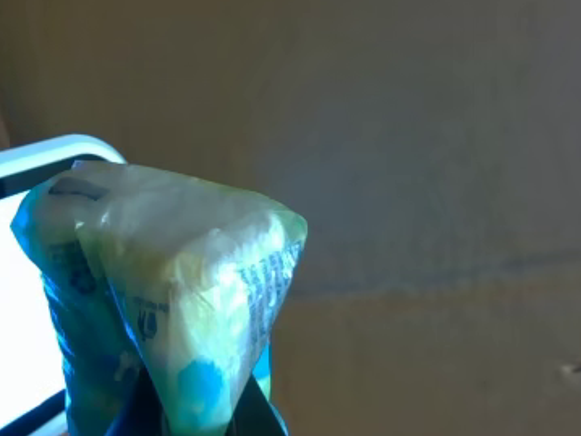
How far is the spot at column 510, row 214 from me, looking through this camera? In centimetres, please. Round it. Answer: 21
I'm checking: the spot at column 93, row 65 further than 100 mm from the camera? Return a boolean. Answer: true
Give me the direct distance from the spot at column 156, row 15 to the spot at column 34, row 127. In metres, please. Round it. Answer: 0.09
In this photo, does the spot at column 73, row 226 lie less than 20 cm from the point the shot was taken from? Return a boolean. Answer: true
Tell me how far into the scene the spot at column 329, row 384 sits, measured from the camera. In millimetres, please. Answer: 239
